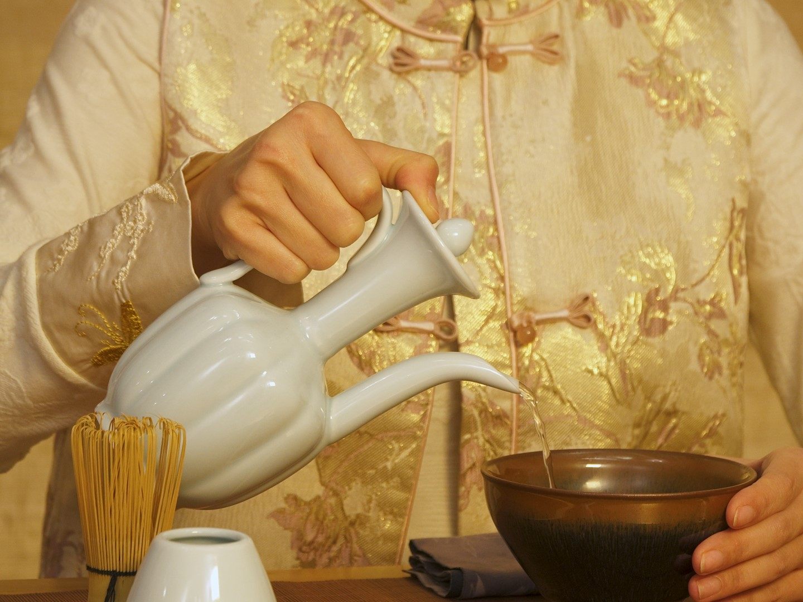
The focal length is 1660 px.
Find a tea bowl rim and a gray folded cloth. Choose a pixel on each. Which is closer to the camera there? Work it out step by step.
Tea bowl rim: at (615, 495), depth ~ 72.6 cm
Gray folded cloth: at (468, 567), depth ~ 82.7 cm
Depths: 72.6 < 82.7
Closer: tea bowl rim
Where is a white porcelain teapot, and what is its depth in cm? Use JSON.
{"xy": [286, 357], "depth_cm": 71.3}
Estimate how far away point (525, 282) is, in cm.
106.5
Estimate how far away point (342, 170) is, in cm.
76.3
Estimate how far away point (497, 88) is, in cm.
108.8
